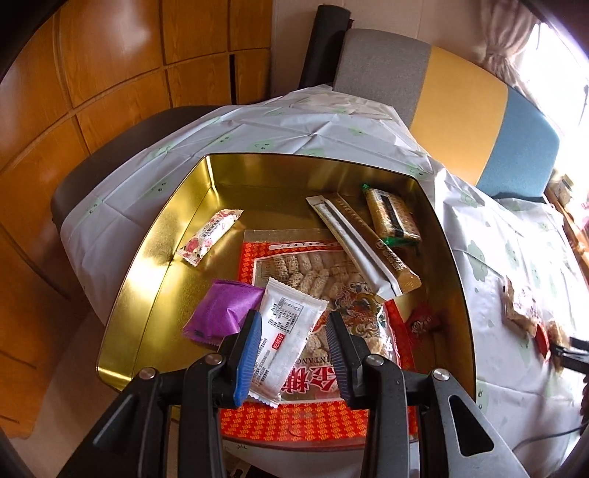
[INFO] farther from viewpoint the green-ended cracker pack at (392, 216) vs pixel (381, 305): the green-ended cracker pack at (392, 216)
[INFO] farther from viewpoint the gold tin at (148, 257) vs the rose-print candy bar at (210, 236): the rose-print candy bar
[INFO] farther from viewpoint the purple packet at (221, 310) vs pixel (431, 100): pixel (431, 100)
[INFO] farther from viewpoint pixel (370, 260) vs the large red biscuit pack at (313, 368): pixel (370, 260)
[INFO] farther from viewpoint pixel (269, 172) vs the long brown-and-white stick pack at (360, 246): pixel (269, 172)
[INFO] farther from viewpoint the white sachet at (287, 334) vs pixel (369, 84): pixel (369, 84)
